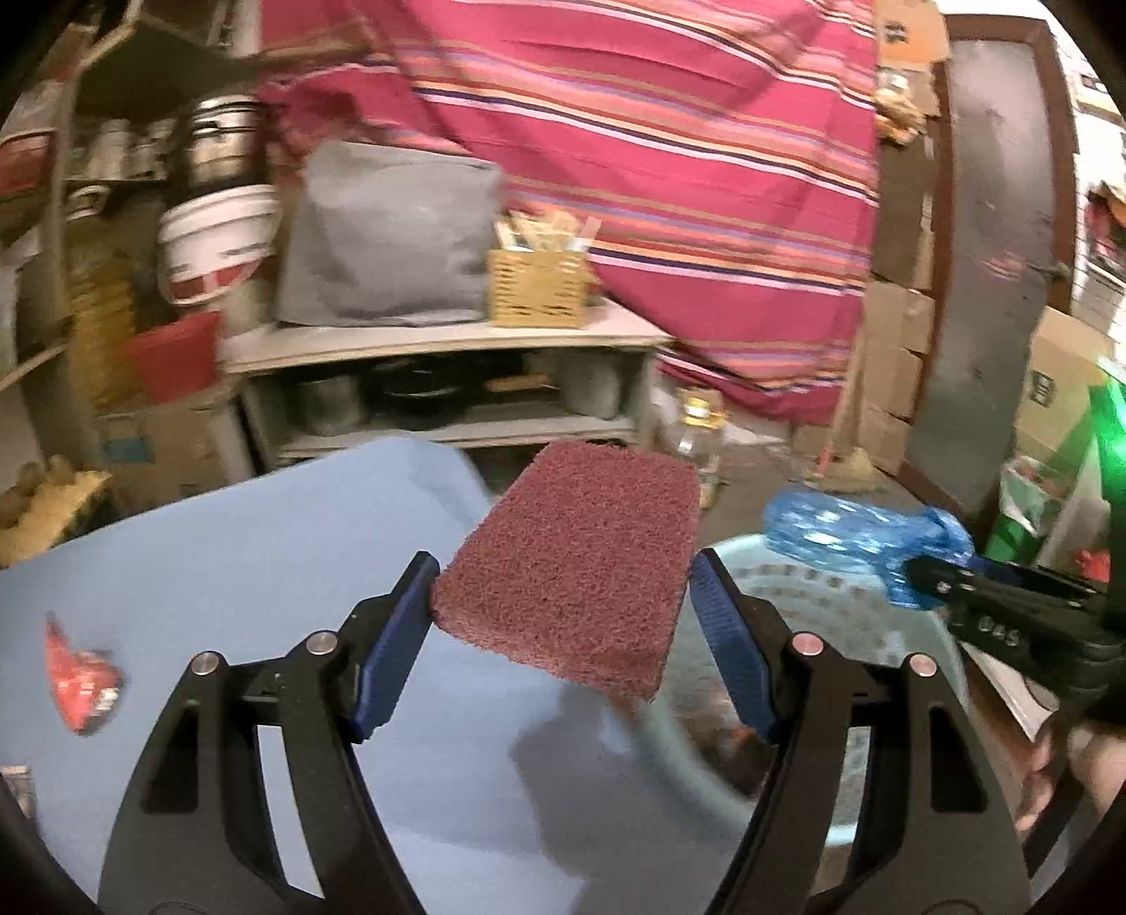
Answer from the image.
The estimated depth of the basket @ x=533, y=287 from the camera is 66cm.
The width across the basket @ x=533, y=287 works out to 16cm.
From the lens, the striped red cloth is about 85cm away.
